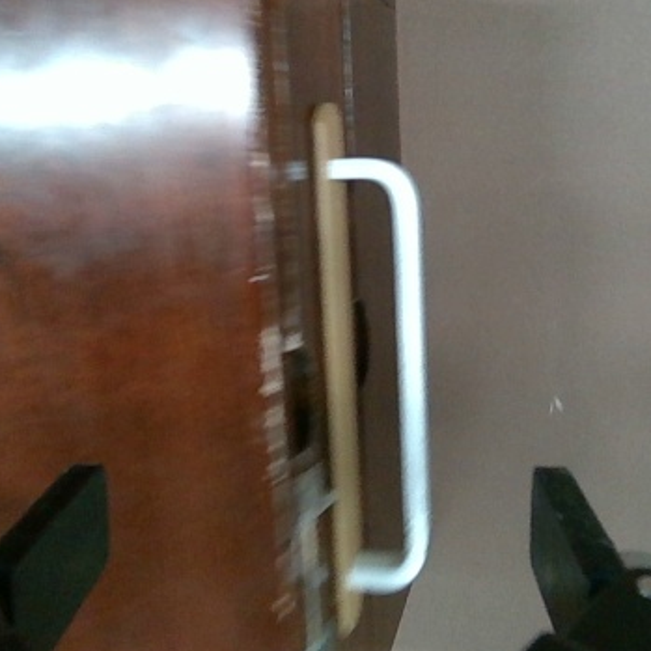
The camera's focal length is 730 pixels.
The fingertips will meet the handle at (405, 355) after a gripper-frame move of three centimetres to the right, one centimetre up and ten centimetres forward.
